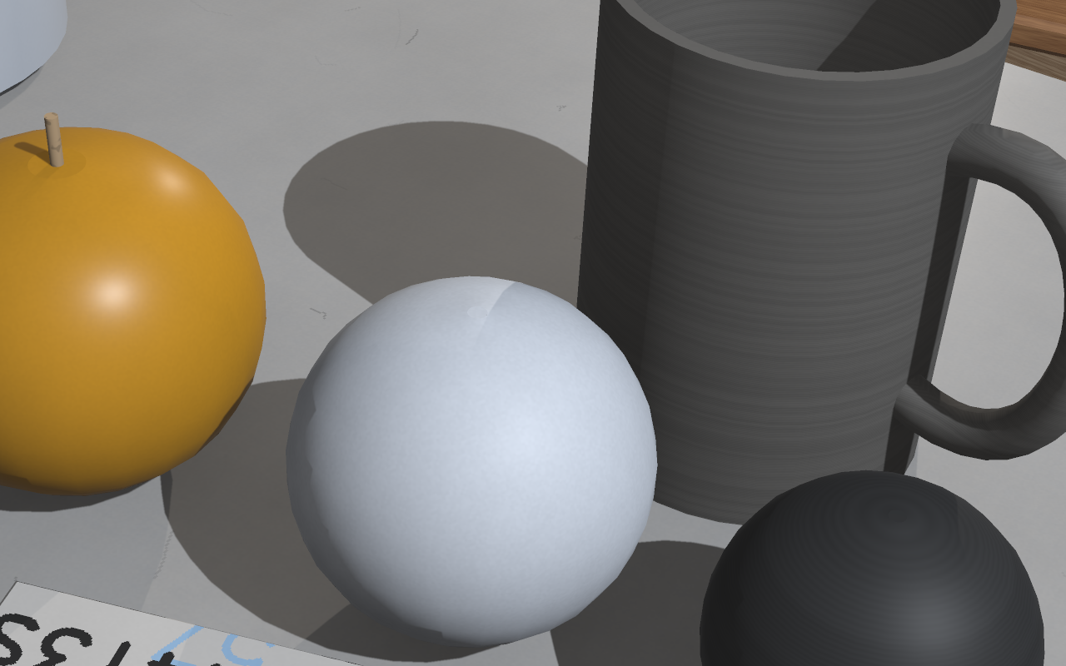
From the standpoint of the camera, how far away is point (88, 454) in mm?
338

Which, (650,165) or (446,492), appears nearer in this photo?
(446,492)

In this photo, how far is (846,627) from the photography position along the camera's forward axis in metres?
0.283

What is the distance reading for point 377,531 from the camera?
12.03 inches

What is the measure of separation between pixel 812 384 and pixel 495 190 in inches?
5.48

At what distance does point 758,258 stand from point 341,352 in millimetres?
77

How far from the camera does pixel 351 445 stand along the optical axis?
0.306 meters

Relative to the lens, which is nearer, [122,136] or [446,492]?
[446,492]

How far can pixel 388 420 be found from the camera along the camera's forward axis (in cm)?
30.4

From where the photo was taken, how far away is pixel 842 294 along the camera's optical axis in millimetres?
338

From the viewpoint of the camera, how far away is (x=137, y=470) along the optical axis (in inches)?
13.72

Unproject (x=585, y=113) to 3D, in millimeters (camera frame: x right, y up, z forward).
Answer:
(14, 59, 498)

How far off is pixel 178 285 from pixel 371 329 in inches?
1.65

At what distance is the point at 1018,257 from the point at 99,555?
0.233 m

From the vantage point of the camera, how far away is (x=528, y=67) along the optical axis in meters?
0.516

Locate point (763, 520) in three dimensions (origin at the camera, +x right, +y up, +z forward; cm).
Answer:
(3.8, -3.1, 30.4)

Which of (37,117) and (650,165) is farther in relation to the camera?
(37,117)
